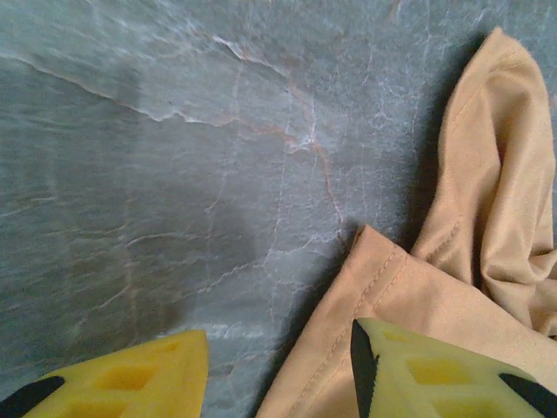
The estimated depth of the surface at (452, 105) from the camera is 4.9 in.
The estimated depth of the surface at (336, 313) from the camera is 4.8 in.
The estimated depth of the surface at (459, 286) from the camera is 5.3 in.
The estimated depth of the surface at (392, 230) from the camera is 5.4 in.
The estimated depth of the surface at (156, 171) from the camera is 3.5 in.
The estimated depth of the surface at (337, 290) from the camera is 4.8 in.
